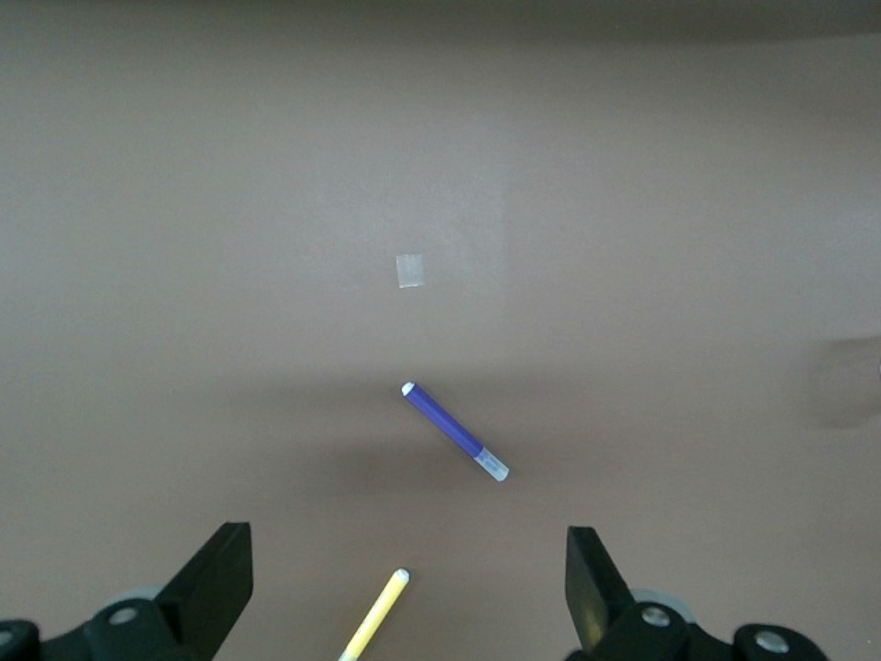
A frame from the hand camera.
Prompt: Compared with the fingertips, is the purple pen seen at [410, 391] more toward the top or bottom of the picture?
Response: Top

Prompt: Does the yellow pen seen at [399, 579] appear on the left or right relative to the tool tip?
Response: Left

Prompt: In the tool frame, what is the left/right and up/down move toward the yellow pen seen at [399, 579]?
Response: Left by 3.5 cm, down by 20.8 cm

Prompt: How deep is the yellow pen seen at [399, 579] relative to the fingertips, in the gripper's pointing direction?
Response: 34.3 cm

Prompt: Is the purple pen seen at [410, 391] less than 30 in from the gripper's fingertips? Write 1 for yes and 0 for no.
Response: 1

